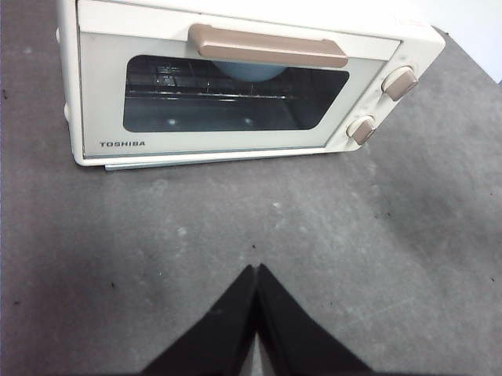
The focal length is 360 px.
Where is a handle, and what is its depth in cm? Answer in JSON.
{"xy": [215, 43], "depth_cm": 26.3}
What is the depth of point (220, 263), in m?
0.375
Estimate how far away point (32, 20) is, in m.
0.497
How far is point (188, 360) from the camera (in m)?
0.071
